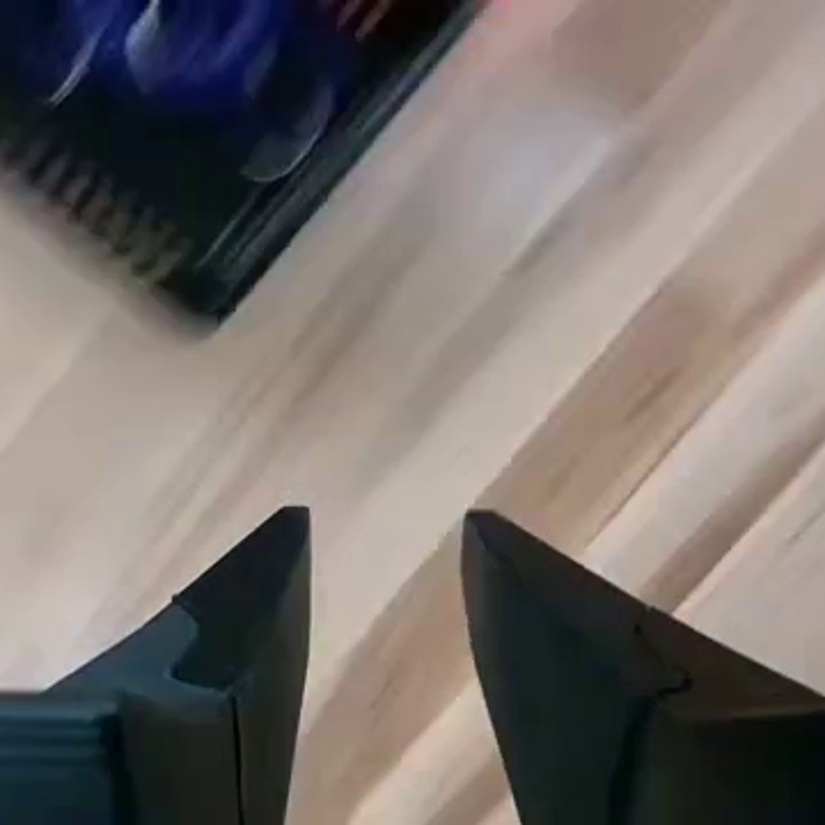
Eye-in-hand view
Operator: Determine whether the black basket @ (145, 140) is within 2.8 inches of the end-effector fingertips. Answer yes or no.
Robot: no
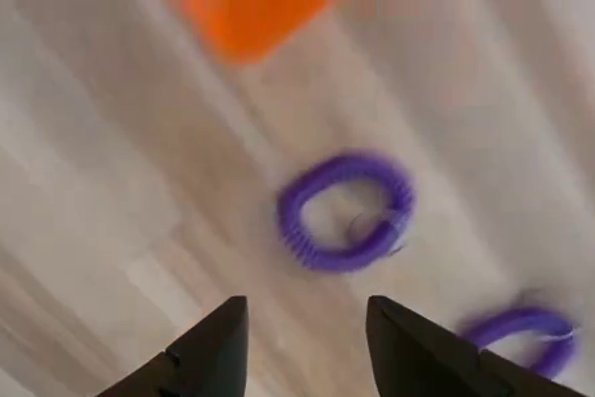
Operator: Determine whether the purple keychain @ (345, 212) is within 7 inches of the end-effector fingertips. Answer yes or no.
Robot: yes
